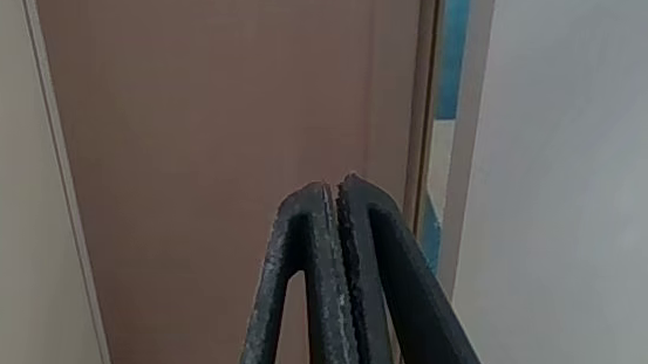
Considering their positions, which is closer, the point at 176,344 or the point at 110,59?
the point at 110,59

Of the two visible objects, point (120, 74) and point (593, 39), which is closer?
point (593, 39)

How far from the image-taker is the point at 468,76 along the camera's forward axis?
1.764 feet

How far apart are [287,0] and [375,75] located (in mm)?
99

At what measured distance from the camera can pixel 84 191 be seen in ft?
2.28

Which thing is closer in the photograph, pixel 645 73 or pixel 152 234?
pixel 645 73

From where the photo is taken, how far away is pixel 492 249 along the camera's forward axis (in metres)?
0.60

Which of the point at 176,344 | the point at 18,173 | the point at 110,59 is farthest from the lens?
the point at 176,344

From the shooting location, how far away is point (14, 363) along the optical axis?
424 mm

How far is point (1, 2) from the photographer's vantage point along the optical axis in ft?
1.45

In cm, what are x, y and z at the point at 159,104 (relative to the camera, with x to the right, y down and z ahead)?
(-14.4, -6.7, 66.3)

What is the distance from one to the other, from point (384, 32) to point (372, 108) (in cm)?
7.1

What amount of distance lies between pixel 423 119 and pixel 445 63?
0.184 feet

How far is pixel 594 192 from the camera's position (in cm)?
58.5

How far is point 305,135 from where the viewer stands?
69.4 centimetres

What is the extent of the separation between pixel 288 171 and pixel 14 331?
1.090 feet

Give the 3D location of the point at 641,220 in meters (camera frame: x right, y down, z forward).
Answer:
(0.241, 0.030, 0.603)

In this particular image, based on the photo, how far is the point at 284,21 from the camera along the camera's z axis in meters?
0.64

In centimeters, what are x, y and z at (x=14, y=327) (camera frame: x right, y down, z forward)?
(-18.1, 8.4, 42.7)

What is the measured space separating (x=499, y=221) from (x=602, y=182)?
0.258ft

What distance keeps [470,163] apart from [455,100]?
4.9 cm

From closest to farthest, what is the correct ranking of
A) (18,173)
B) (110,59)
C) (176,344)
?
(18,173)
(110,59)
(176,344)

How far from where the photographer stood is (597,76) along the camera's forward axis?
535 mm
